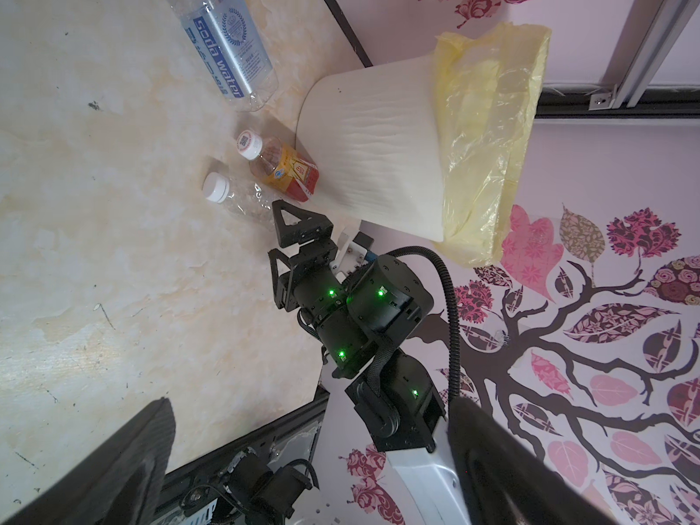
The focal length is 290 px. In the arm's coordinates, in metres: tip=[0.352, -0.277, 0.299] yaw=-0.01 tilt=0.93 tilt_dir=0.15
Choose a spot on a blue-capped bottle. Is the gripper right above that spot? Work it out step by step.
Blue-capped bottle: pixel (217, 22)
Going straight down, the gripper lands at: (43, 243)
Gap right in the image ≈ 0.156 m
Gap up in the image ≈ 0.178 m
Image right, in the arm's axes = (cos(yaw), sin(yaw)) = (cos(-0.01), sin(-0.01)) = (1.000, -0.010)
Image up, in the arm's axes = (-sin(yaw), cos(yaw)) = (0.010, 1.000)
Move = gap right · image right + gap up · image up = 0.156 · (1.000, -0.010) + 0.178 · (0.010, 1.000) = (0.158, 0.176) m
New position = tip + move = (0.352, -0.277) + (0.158, 0.176) = (0.510, -0.101) m
Length of the move = √(0.158² + 0.176²) = 0.237 m
Lined up (within 0.02 m)? 0.237 ≥ 0.02, so no
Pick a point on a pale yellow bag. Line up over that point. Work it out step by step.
Pale yellow bag: pixel (488, 70)
Going straight down, the gripper lands at: (43, 243)
Gap right in the image ≈ 0.322 m
Gap up in the image ≈ 0.141 m
Image right, in the arm's axes = (cos(yaw), sin(yaw)) = (cos(-0.01), sin(-0.01)) = (1.000, -0.010)
Image up, in the arm's axes = (-sin(yaw), cos(yaw)) = (0.010, 1.000)
Move = gap right · image right + gap up · image up = 0.322 · (1.000, -0.010) + 0.141 · (0.010, 1.000) = (0.323, 0.138) m
New position = tip + move = (0.352, -0.277) + (0.323, 0.138) = (0.675, -0.139) m
Length of the move = √(0.323² + 0.138²) = 0.351 m
Lined up to begin with (within 0.02 m)? 0.351 ≥ 0.02, so no
